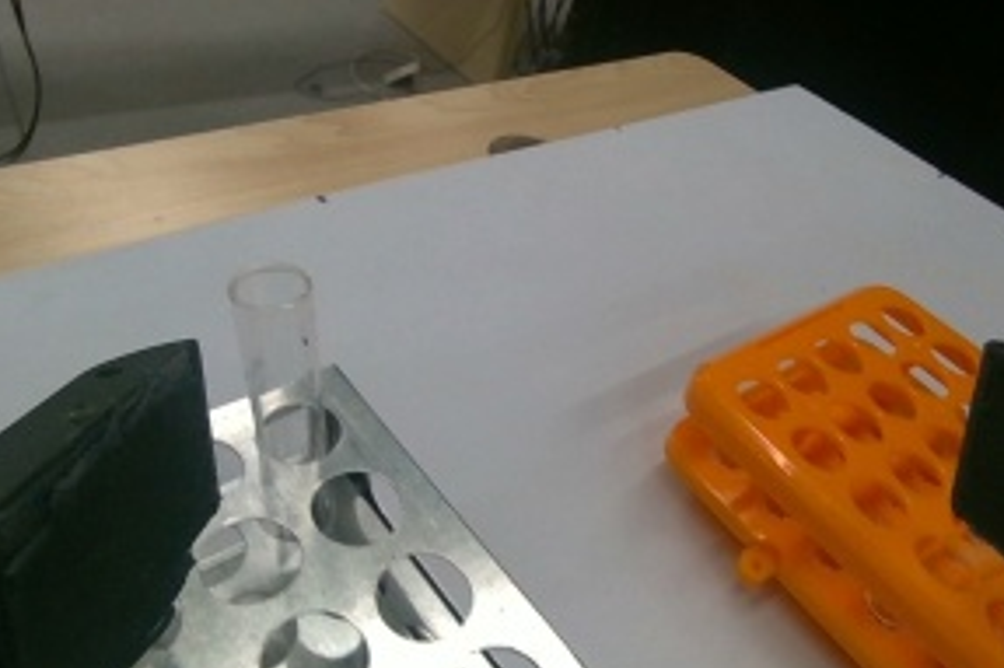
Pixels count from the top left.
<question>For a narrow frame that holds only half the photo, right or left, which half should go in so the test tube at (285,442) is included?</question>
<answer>left</answer>
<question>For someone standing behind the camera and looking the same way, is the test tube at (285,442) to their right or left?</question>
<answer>left</answer>
